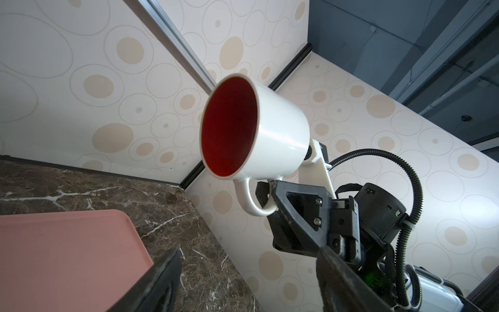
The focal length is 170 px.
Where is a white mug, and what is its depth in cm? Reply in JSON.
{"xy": [271, 135], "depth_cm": 13.8}
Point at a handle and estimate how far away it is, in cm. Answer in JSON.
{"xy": [241, 184], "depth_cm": 14.9}
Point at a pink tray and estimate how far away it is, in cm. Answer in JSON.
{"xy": [75, 258], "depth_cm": 31.6}
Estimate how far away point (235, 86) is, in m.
0.154
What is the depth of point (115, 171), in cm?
59.5
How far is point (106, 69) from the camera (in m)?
0.410
